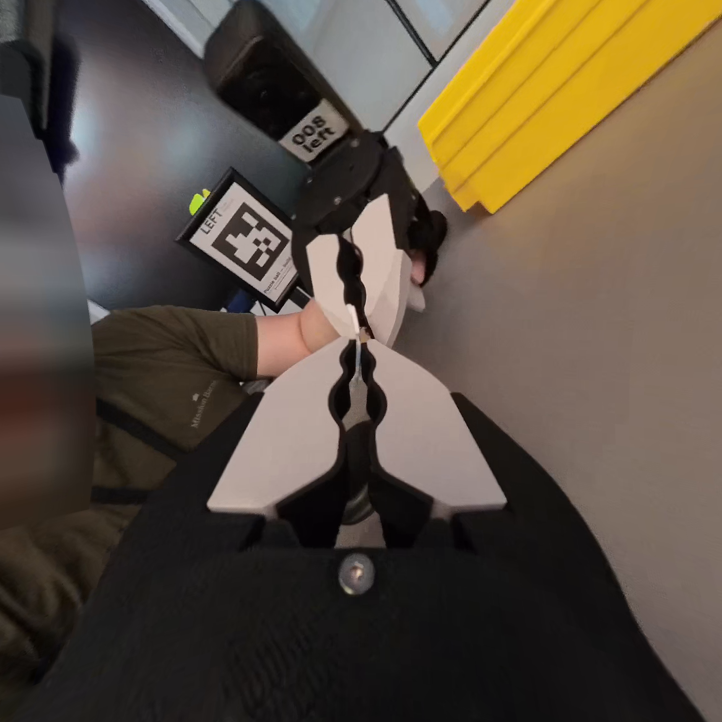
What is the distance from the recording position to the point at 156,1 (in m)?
1.894

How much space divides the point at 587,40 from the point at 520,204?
0.388ft

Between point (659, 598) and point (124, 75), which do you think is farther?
point (124, 75)

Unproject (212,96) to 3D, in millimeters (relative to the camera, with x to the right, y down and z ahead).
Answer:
(-550, -977, 1133)

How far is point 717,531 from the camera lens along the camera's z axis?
0.101 m

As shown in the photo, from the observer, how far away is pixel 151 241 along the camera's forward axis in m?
1.541

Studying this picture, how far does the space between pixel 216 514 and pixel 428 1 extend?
2.970 m

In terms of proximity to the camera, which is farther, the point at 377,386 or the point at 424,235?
the point at 424,235

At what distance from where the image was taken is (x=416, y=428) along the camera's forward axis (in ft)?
0.272

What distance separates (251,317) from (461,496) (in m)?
0.476

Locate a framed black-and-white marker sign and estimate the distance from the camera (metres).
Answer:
(245, 238), 0.849 metres

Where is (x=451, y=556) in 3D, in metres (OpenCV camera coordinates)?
(0.015, 0.033, 0.052)

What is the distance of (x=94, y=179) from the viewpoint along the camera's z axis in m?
1.384

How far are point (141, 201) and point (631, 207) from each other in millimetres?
1821

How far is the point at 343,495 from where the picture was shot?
78mm

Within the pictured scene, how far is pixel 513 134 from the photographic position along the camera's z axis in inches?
11.19

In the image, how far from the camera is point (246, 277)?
868 millimetres

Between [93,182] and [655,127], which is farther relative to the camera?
[93,182]
